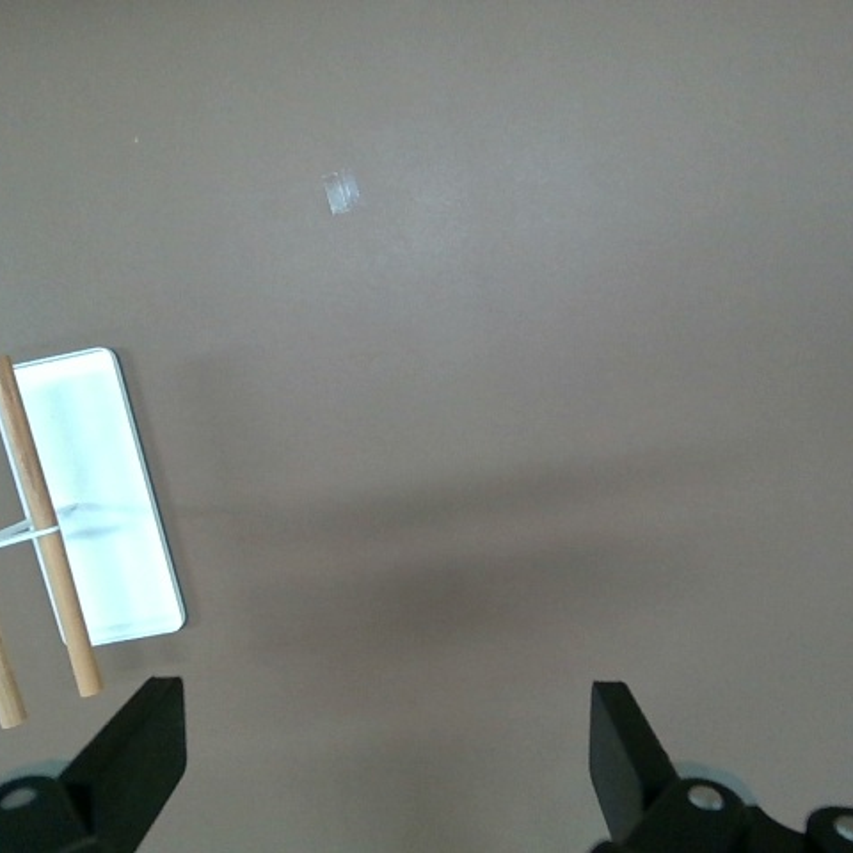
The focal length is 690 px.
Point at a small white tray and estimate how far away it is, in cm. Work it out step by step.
Pixel: (75, 395)
Endpoints: (63, 355), (141, 636)
Apparent size = sqrt((141 - 63)^2 + (636 - 355)^2) = 292 px
Physical size ≈ 24.3 cm
Distance = focal length * physical size / apparent size = 690 * 24.3 / 292 = 57.4 cm
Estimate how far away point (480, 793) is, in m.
0.60
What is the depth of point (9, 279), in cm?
54.9
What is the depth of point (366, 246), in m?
0.54
